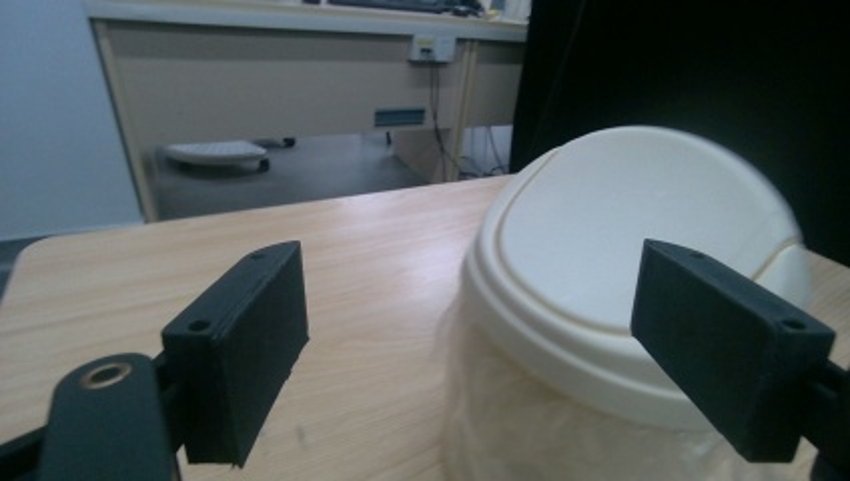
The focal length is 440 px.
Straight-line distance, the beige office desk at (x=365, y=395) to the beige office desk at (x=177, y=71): 51.0 in.
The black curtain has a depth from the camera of 43.9 in.
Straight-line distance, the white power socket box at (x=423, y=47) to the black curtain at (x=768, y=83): 40.1 in.
